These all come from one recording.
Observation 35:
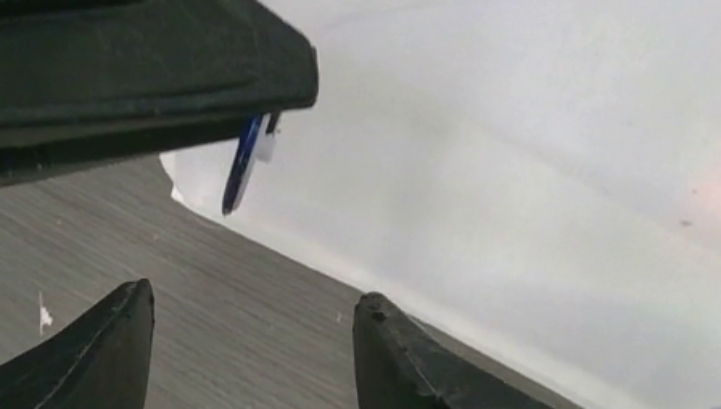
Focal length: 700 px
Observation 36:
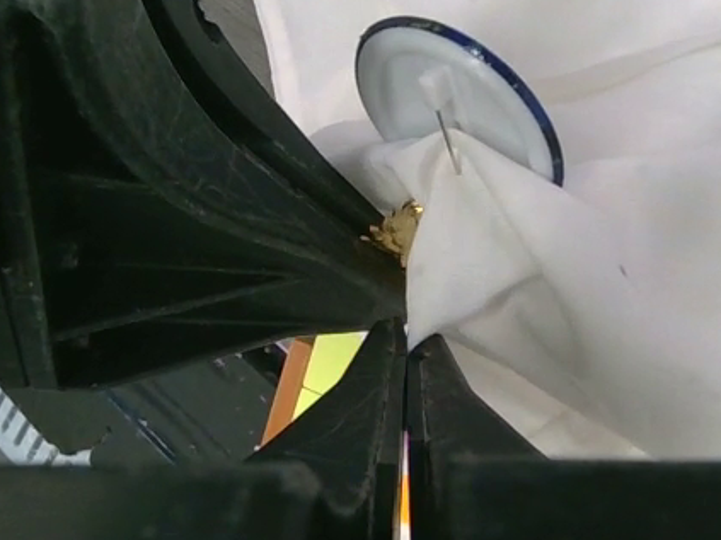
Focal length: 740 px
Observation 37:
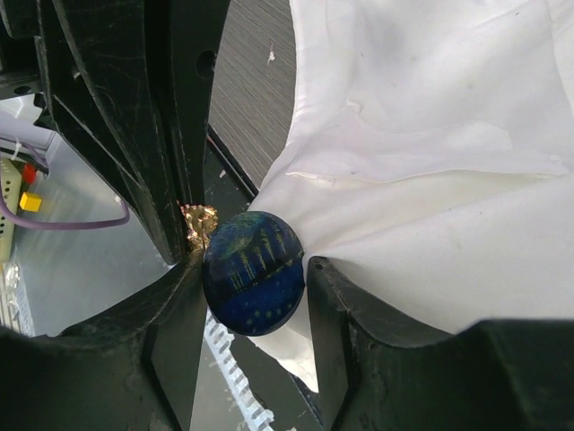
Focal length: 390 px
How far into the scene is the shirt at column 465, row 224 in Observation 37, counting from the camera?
14 cm
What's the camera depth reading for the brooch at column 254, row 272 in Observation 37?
13 cm
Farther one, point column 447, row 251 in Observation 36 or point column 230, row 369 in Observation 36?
point column 230, row 369 in Observation 36
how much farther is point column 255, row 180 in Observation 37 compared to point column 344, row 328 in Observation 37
30 cm
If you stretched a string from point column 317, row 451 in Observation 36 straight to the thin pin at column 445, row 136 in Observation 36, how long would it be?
7 cm
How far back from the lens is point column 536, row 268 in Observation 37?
14 cm
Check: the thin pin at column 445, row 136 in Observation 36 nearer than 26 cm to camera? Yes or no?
yes
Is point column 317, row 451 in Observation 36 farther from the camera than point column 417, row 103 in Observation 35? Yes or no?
no
